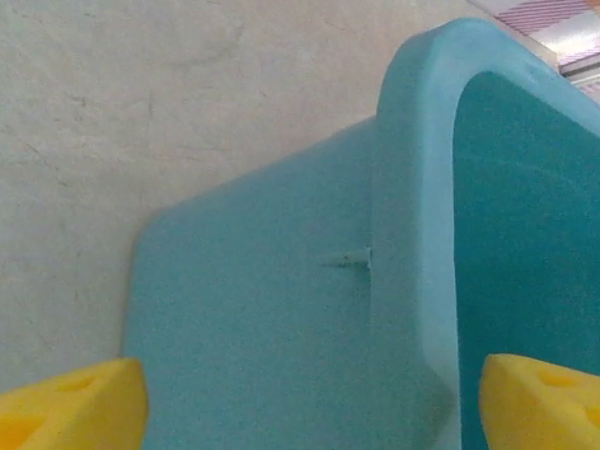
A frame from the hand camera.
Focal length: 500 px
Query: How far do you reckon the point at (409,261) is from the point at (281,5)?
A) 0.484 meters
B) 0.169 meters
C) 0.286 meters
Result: C)
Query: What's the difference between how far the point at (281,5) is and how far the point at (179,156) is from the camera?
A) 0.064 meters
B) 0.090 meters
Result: A)
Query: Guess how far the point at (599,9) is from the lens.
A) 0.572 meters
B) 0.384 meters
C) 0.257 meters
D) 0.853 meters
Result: A)
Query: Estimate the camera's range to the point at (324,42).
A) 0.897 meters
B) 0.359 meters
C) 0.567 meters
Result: B)
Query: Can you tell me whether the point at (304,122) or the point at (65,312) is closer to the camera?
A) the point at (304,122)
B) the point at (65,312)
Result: B)
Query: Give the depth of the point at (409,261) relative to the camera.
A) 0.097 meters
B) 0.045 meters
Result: A)
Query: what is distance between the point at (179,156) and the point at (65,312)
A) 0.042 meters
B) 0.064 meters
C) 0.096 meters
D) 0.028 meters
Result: C)
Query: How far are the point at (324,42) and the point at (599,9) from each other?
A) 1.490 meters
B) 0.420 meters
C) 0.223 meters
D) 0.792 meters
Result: B)
